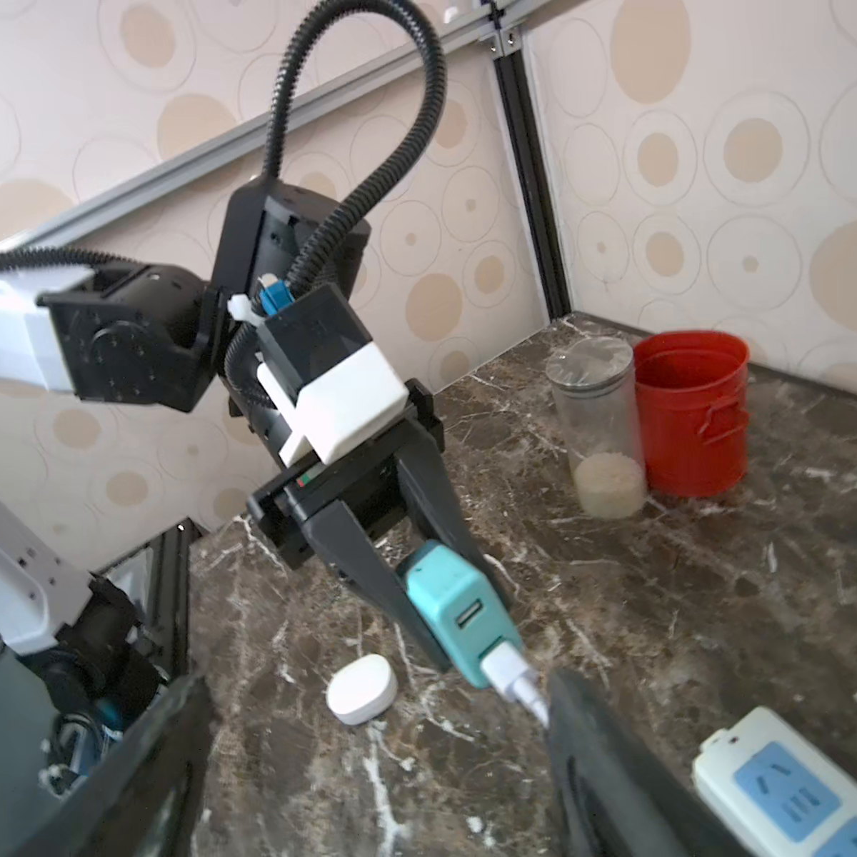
<question>In which lateral direction, left or right, does the power strip at pixel (787, 801) sit relative to the gripper?</question>
<answer>right</answer>
<question>In which lateral direction, left or right, does the jar at pixel (587, 370) sit relative to the gripper?</question>
<answer>right</answer>
<question>How far does the hand need to go straight ahead to be even with the jar at pixel (587, 370), in inches? Roughly is fine. Just the number.</question>
<answer>12</answer>
<question>What depth does the camera see the power strip at pixel (787, 801) at, in inches? Roughly is fine. Just the number.</question>
<answer>10</answer>
<question>vertical gripper-frame offset to the power strip at pixel (787, 801), in inches? Roughly is fine. Just the number. Count down as positive.</question>
<answer>7</answer>
